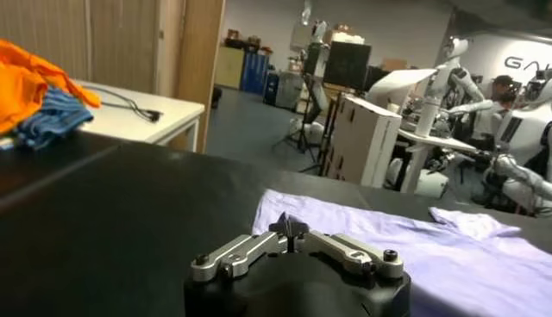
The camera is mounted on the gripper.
**Tell me the distance between the fabric @ x=414, y=251 and the point at x=71, y=211.**
47 centimetres

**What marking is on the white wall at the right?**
Large dark capital letters

**If I'm looking through this camera, how far away is the point at x=523, y=194?**
170 centimetres

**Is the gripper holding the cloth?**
No, its jaws are empty

**How far into the scene is the fabric @ x=414, y=251, counting from the camera?**
41 centimetres

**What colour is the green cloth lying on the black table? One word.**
Lavender

